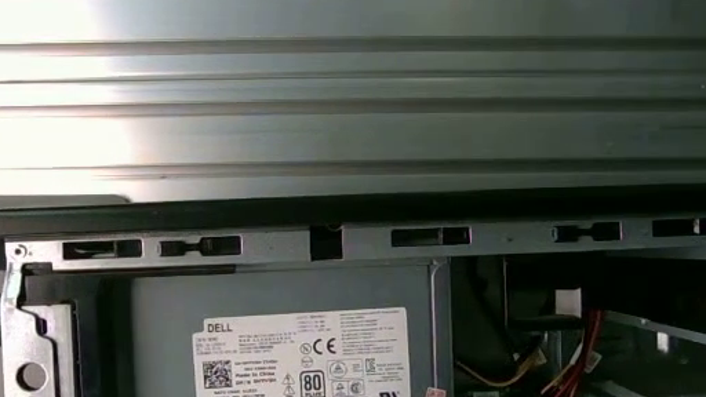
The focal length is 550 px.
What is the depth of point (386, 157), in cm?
35.3
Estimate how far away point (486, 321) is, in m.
0.349
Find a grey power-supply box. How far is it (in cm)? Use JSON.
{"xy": [243, 353], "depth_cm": 19.6}
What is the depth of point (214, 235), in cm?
18.5
